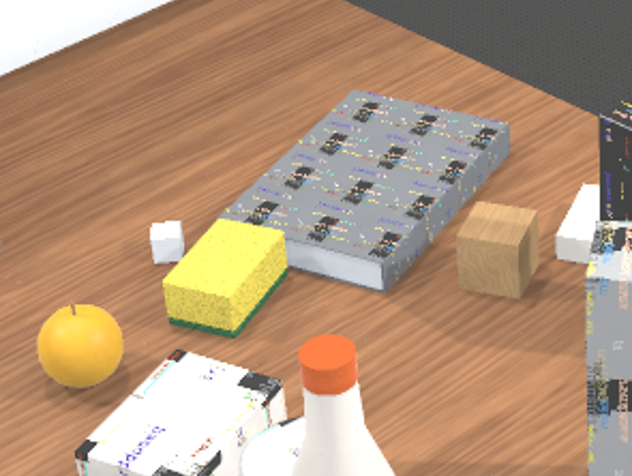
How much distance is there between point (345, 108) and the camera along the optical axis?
158.7 cm

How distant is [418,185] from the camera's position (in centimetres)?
147.8

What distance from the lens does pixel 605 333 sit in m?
1.093

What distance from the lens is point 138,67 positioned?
5.700 ft

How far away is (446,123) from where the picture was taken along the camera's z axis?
1553mm

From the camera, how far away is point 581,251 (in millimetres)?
1414

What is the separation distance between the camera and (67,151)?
162.5cm

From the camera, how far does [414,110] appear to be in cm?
157.4

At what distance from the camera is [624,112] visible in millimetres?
1264
